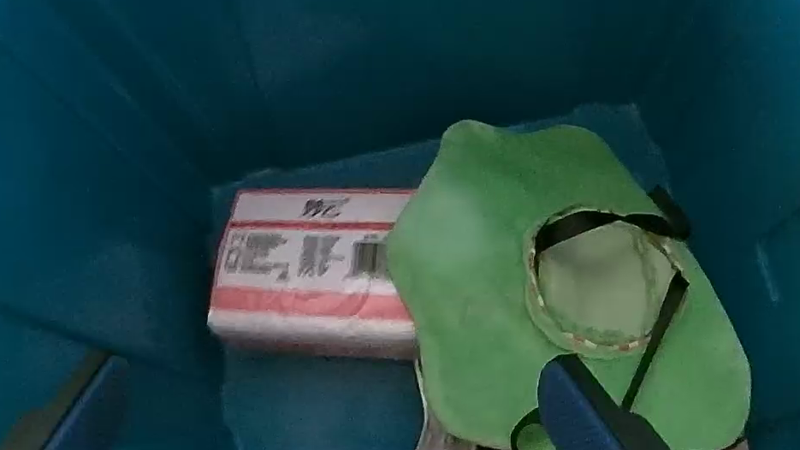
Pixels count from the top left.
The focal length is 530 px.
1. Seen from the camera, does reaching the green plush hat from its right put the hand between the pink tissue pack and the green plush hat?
No
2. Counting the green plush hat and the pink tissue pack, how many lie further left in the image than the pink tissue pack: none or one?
None
